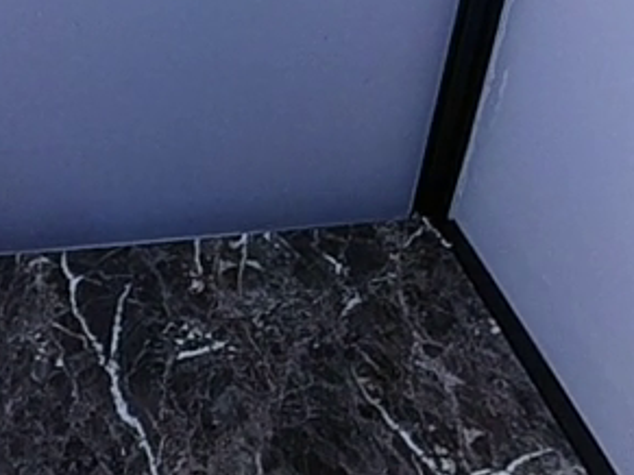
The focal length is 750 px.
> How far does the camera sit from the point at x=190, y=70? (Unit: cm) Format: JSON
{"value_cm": 61.6}
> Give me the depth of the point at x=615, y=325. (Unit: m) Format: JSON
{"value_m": 0.523}
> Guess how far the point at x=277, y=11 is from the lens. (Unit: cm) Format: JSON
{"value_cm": 60.5}
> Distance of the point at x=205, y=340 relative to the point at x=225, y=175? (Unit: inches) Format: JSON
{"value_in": 7.4}
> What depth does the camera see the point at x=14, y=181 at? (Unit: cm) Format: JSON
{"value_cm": 63.1}
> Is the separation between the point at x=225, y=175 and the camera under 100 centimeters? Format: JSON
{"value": true}
